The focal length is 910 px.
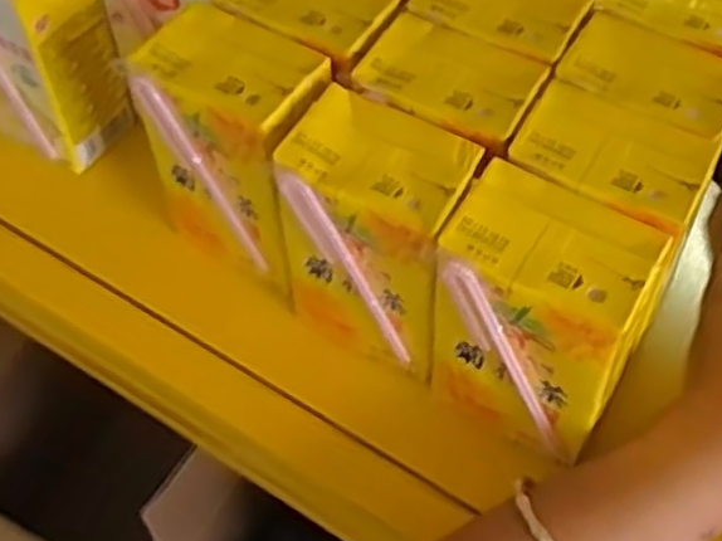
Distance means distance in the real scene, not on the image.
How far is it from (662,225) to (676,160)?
29mm

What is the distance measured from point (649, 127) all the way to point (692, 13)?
0.065m

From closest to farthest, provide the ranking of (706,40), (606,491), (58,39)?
(606,491) < (706,40) < (58,39)

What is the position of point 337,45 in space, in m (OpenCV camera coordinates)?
(-0.009, -0.084, 0.336)

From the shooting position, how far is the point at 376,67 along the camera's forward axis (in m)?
0.331

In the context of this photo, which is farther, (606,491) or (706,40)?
(706,40)

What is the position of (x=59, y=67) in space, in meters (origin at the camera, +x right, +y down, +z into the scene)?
(-0.128, -0.087, 0.391)

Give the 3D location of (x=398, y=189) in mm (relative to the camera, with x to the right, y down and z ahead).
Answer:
(13, -27, 302)

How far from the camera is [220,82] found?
1.073ft

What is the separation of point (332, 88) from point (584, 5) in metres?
0.107

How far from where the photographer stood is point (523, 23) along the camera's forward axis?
34.1 centimetres

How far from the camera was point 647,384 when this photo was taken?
1.249ft

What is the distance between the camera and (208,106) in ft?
1.070

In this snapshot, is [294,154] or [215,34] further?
[215,34]

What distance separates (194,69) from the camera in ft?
1.092

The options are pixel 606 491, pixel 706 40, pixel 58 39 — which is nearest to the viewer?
pixel 606 491

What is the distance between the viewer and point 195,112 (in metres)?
0.329

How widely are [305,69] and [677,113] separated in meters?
0.134

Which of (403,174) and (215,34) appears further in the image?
(215,34)

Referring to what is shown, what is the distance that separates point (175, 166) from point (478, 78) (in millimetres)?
128

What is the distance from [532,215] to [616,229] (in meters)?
0.027

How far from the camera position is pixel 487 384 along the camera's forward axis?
1.095 ft

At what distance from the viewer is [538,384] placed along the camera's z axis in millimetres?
316
